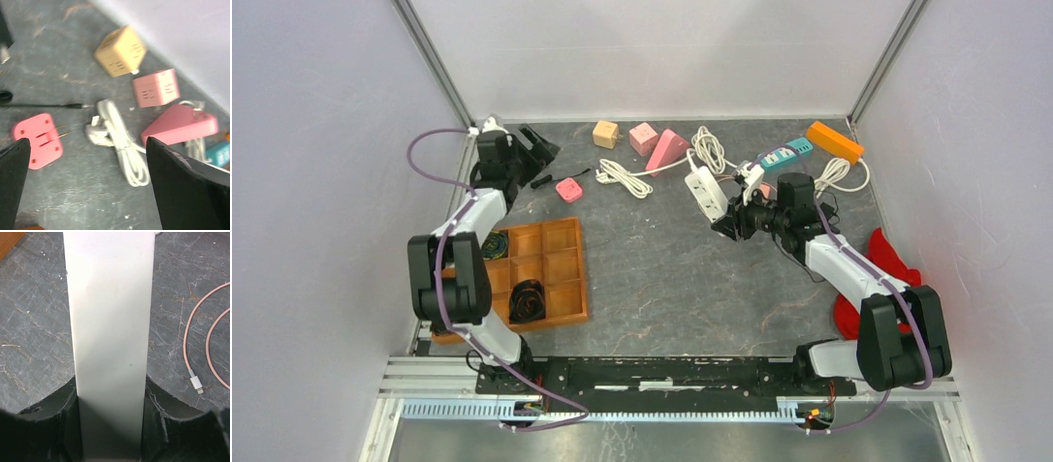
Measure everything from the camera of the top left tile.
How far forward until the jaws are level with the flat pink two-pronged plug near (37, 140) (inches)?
Still 2.5 inches.
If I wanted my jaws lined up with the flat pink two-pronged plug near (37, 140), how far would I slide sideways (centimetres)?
It's 6.5 centimetres to the left.
